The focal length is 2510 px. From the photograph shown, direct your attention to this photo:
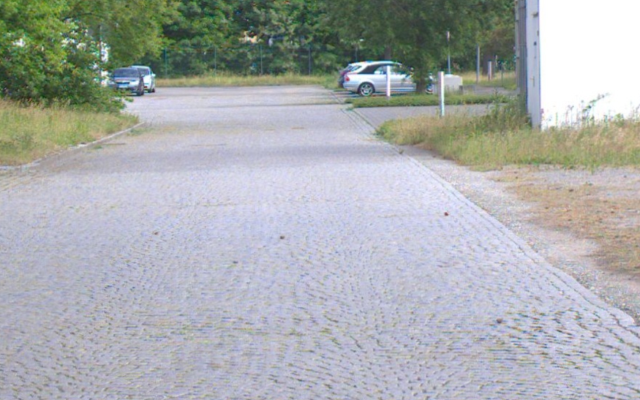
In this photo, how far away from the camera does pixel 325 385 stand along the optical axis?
11619 mm

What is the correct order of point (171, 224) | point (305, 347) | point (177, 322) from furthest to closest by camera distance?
1. point (171, 224)
2. point (177, 322)
3. point (305, 347)

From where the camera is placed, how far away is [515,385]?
1164cm

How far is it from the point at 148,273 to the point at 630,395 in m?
7.44

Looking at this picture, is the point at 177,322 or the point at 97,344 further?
the point at 177,322

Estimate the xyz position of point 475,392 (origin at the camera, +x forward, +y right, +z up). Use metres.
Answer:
(11.44, 0.71, -0.87)

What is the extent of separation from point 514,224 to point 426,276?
5.07 meters

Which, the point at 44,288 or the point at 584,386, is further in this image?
the point at 44,288

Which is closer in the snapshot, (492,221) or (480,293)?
(480,293)

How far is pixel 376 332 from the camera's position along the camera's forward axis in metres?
14.2

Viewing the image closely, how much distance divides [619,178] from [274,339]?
53.2ft

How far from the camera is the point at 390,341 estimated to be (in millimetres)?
13606

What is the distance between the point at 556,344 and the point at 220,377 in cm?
198

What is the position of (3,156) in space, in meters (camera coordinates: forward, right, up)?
(38.40, -4.85, 0.66)

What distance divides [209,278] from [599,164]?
1636 centimetres

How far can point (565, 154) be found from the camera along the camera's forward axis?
115 ft

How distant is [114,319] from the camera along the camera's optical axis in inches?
584

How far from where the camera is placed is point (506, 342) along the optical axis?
13150mm

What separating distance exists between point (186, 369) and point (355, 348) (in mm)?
1192

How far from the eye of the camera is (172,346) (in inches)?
534

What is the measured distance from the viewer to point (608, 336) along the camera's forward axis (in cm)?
1333

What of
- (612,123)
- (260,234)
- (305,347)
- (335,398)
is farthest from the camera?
(612,123)

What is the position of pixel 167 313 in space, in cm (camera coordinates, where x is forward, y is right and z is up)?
(1521, -92, -68)
